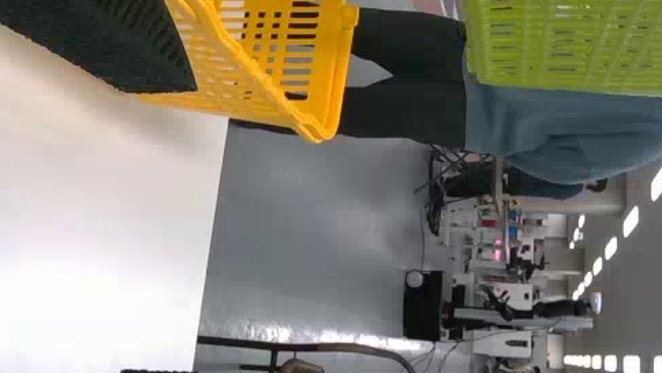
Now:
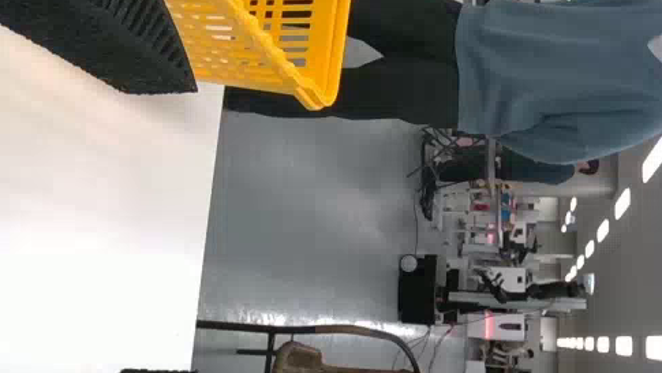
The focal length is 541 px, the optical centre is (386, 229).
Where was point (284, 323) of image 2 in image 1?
[288, 338]
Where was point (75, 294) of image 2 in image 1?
[76, 322]
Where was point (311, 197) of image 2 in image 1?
[318, 213]
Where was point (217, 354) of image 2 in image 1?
[220, 369]
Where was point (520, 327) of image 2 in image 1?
[527, 344]
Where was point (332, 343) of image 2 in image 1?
[335, 360]
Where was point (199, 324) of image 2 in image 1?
[202, 339]
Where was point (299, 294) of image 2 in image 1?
[304, 309]
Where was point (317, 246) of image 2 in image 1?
[323, 262]
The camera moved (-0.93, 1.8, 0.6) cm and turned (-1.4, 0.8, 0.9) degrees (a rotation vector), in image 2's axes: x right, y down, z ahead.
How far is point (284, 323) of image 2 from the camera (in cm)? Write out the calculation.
In image 1: (288, 338)
Lens distortion: small
Without the rotation = (288, 338) rotated by (1.4, -0.8, -0.9) degrees = (282, 326)
Parallax in y = 326 − 323 = 3 px, too small to triangulate
Depth ≈ 245.4 cm
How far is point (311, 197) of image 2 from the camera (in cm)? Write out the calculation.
In image 1: (318, 213)
Lens distortion: small
Without the rotation = (318, 213) rotated by (1.4, -0.8, -0.9) degrees = (310, 201)
Parallax in y = 201 − 197 = 4 px, too small to triangulate
Depth ≈ 278.3 cm
